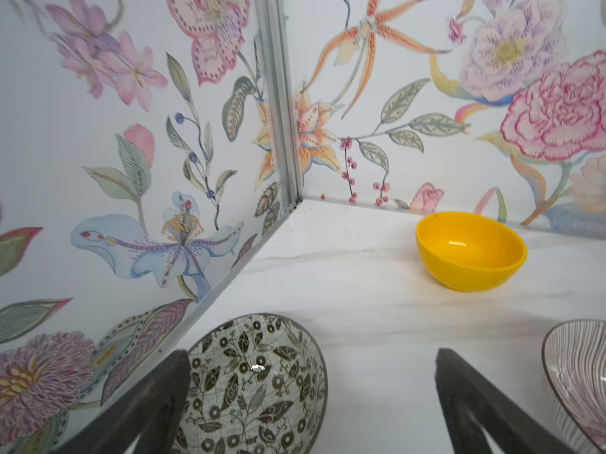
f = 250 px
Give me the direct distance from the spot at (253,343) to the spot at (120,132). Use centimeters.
It comes to 24.0 centimeters.
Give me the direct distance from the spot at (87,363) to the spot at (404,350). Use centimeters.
It comes to 32.4 centimeters.
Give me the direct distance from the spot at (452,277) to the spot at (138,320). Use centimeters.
It comes to 36.6 centimeters.
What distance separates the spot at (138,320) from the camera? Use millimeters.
It's about 319 millimeters away.
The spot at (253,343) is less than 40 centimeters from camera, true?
yes
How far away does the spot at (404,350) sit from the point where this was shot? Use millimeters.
It's roughly 250 millimeters from the lens.
